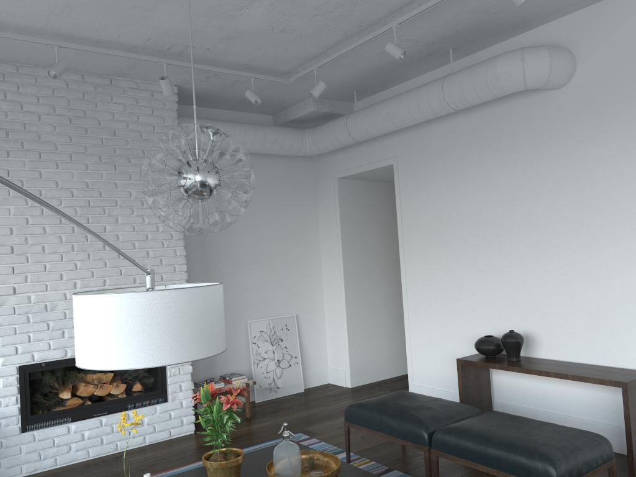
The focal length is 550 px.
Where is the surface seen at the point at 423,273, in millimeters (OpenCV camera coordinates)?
(1036, 343, 5391)

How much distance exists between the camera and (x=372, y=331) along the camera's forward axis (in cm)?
662

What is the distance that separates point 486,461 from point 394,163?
3.31 m

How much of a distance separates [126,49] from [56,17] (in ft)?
2.15

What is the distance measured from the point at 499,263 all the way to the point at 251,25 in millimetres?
2763

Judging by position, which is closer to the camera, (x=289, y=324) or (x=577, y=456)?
(x=577, y=456)

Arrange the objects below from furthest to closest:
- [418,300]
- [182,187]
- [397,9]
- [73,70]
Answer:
1. [418,300]
2. [73,70]
3. [397,9]
4. [182,187]

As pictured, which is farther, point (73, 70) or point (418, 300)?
point (418, 300)

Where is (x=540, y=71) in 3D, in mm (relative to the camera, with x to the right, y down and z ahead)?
(1622, -1219, 4012)

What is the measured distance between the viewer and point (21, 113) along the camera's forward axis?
4.36m

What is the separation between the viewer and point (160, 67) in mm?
4678

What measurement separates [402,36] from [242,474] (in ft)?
11.0

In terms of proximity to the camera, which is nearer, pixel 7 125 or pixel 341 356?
pixel 7 125

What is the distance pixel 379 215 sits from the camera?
681cm

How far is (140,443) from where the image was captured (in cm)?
474

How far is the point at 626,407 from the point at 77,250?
4.18 m

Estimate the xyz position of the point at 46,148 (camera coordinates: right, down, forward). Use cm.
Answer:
(-220, -73, 445)

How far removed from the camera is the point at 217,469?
2647 mm

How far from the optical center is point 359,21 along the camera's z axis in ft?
13.2

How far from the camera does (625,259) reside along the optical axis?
3.86 metres

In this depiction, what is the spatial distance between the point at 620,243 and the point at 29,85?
15.3 ft

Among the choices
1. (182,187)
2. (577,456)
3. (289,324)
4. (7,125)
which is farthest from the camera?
(289,324)

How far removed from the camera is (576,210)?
162 inches
